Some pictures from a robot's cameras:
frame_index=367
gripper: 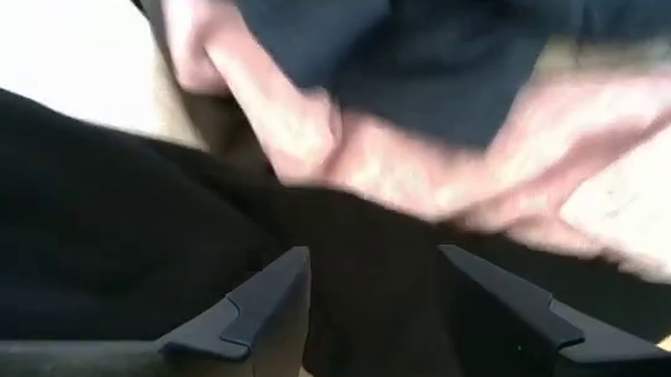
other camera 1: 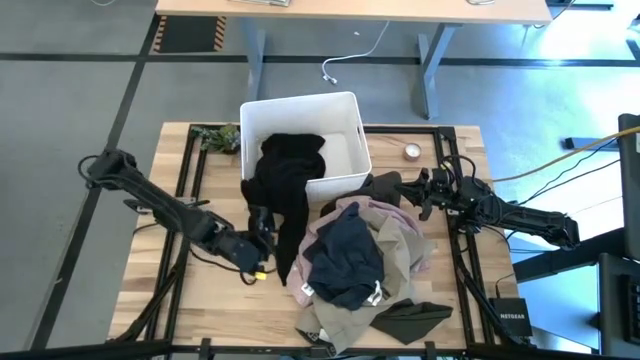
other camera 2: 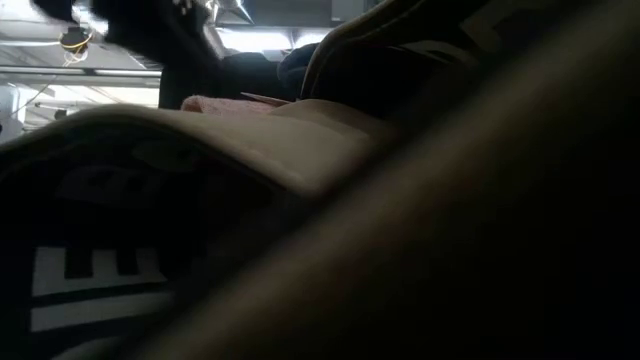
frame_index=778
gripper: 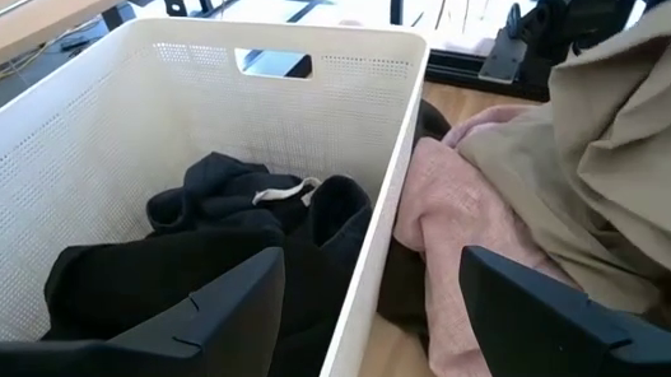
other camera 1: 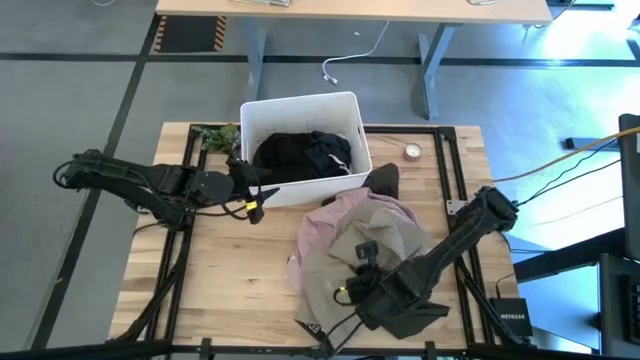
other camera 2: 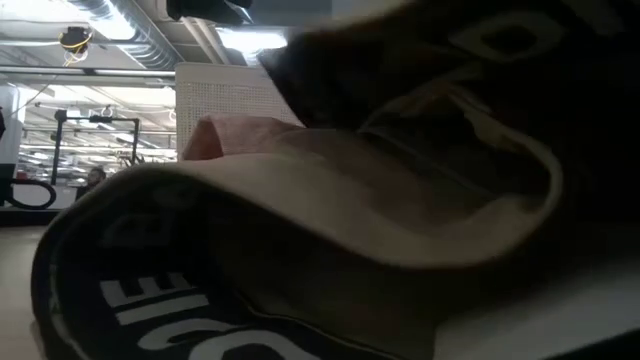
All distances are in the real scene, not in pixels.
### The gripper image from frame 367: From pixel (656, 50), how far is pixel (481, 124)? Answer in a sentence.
I get 3.2 inches.

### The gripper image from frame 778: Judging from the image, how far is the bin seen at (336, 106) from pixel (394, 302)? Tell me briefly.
7.6 inches

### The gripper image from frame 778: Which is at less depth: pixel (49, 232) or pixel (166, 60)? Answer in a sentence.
Pixel (49, 232) is closest.

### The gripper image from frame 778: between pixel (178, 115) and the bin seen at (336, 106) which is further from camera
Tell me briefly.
Farther: pixel (178, 115)

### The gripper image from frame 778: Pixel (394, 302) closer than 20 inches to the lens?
Yes.

